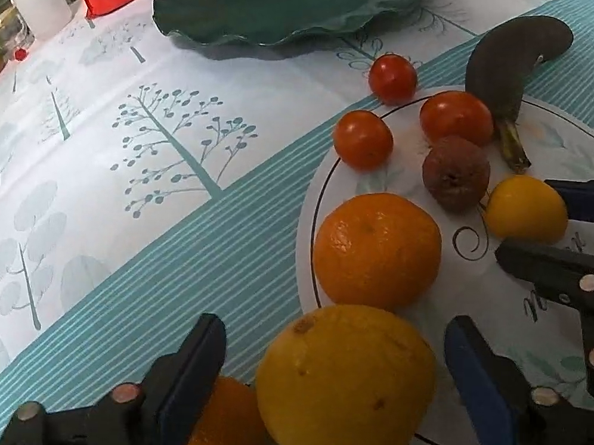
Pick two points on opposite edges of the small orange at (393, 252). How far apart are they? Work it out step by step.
Real size ≈ 4.4 cm
Opposite edges: (315, 242), (440, 258)
Size in pixels = √((440 - 315)² + (258 - 242)²) = 126 px
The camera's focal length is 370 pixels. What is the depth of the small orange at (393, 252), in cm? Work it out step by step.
Depth = focal length · real size / size in pixels = 370 · 4.4 / 126 = 12.9 cm
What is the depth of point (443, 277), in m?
0.148
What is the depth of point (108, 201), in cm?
18.0
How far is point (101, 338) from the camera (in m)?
0.144
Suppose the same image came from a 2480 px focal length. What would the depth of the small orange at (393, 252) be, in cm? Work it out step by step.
Depth = focal length · real size / size in pixels = 2480 · 4.4 / 126 = 86.6 cm
